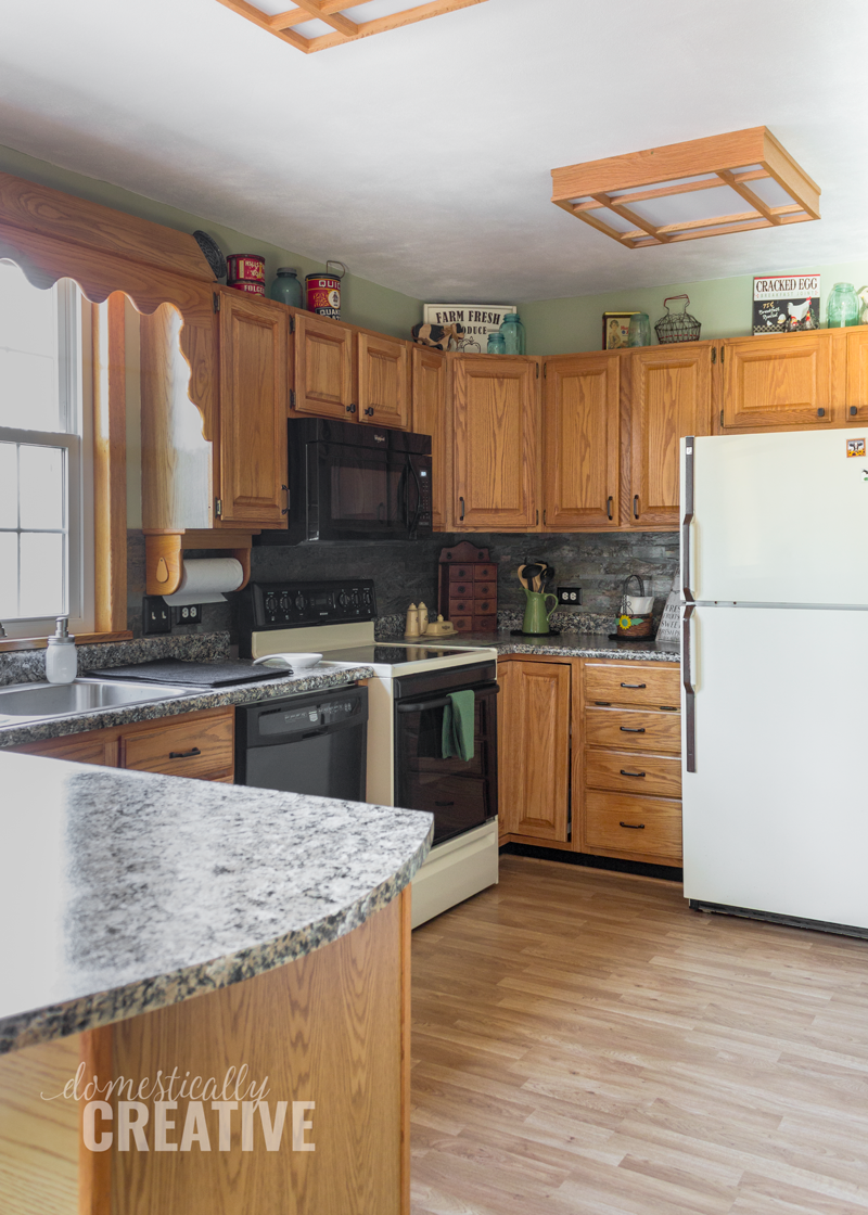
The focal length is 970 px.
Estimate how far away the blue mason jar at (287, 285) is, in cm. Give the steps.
Endpoints: (287, 267), (287, 305)
True size ≈ 13.5 cm
Apparent size = 305 - 267 = 38 px
Depth = focal length · true size / apparent size = 970 · 13.5 / 38 = 344.6 cm
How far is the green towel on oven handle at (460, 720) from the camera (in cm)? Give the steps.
Endpoints: (462, 690), (461, 759)
True size ≈ 24.8 cm
Apparent size = √((462 - 461)² + (759 - 690)²) = 69 px
Depth = focal length · true size / apparent size = 970 · 24.8 / 69 = 348.6 cm
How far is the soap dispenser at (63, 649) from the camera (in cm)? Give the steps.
Endpoints: (61, 616), (61, 683)
True size ≈ 18.5 cm
Apparent size = 683 - 616 = 67 px
Depth = focal length · true size / apparent size = 970 · 18.5 / 67 = 267.8 cm
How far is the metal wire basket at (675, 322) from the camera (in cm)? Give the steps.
Endpoints: (677, 295), (677, 342)
True size ≈ 20.1 cm
Apparent size = 342 - 295 = 47 px
Depth = focal length · true size / apparent size = 970 · 20.1 / 47 = 414.8 cm
